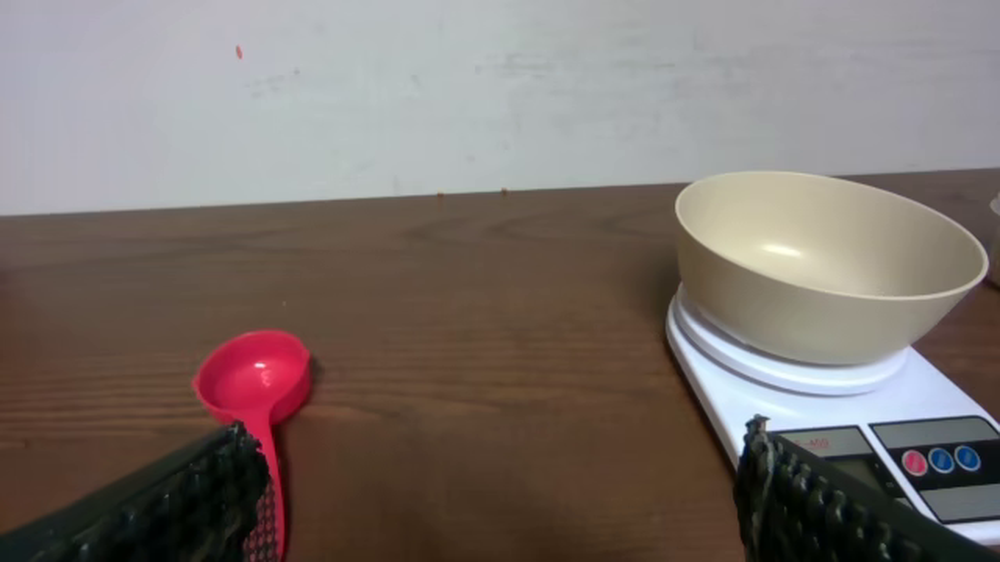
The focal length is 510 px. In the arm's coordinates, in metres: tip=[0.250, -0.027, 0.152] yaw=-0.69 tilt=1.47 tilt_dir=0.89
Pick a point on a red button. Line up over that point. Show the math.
Red button: at (914, 462)
Spot straight below the gripper: below the picture
Error right in the picture: about 0.209 m
Error up in the picture: about 0.109 m
Picture right, in the arm's axes = (cos(yaw), sin(yaw)) = (cos(-0.69), sin(-0.69)) = (0.771, -0.637)
Picture up, in the arm's axes = (-sin(yaw), cos(yaw)) = (0.637, 0.771)
Move = error right * picture right + error up * picture up = 0.209 * (0.771, -0.637) + 0.109 * (0.637, 0.771) = (0.231, -0.049) m
Target = tip + move = (0.250, -0.027) + (0.231, -0.049) = (0.481, -0.076) m
Distance to move = sqrt(0.231^2 + (-0.049)^2) = 0.236 m
Lined up already (within 0.02 m)? 0.236 >= 0.02, so no
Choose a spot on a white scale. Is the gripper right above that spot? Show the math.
White scale: at (880, 414)
Spot straight below the gripper: below the picture
Error right in the picture: about 0.209 m
Error up in the picture: about 0.138 m
Picture right, in the arm's axes = (cos(yaw), sin(yaw)) = (cos(-0.69), sin(-0.69)) = (0.771, -0.637)
Picture up, in the arm's axes = (-sin(yaw), cos(yaw)) = (0.637, 0.771)
Move = error right * picture right + error up * picture up = 0.209 * (0.771, -0.637) + 0.138 * (0.637, 0.771) = (0.249, -0.027) m
Target = tip + move = (0.250, -0.027) + (0.249, -0.027) = (0.499, -0.054) m
Distance to move = sqrt(0.249^2 + (-0.027)^2) = 0.250 m
Lined up (within 0.02 m)? 0.250 >= 0.02, so no
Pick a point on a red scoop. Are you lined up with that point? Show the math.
Red scoop: at (252, 381)
Spot straight below the gripper: below the picture
Error right in the picture: about -0.168 m
Error up in the picture: about 0.182 m
Picture right, in the arm's axes = (cos(yaw), sin(yaw)) = (cos(-0.69), sin(-0.69)) = (0.771, -0.637)
Picture up, in the arm's axes = (-sin(yaw), cos(yaw)) = (0.637, 0.771)
Move = error right * picture right + error up * picture up = -0.168 * (0.771, -0.637) + 0.182 * (0.637, 0.771) = (-0.014, 0.247) m
Target = tip + move = (0.250, -0.027) + (-0.014, 0.247) = (0.236, 0.220) m
Distance to move = sqrt((-0.014)^2 + 0.247^2) = 0.247 m
Lined up (within 0.02 m)? 0.247 >= 0.02, so no
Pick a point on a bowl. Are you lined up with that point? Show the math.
Bowl: at (828, 267)
Spot straight below the gripper: below the picture
Error right in the picture: about 0.236 m
Error up in the picture: about 0.259 m
Picture right, in the arm's axes = (cos(yaw), sin(yaw)) = (cos(-0.69), sin(-0.69)) = (0.771, -0.637)
Picture up, in the arm's axes = (-sin(yaw), cos(yaw)) = (0.637, 0.771)
Move = error right * picture right + error up * picture up = 0.236 * (0.771, -0.637) + 0.259 * (0.637, 0.771) = (0.347, 0.049) m
Target = tip + move = (0.250, -0.027) + (0.347, 0.049) = (0.597, 0.022) m
Distance to move = sqrt(0.347^2 + 0.049^2) = 0.350 m
Lined up (within 0.02 m)? 0.350 >= 0.02, so no
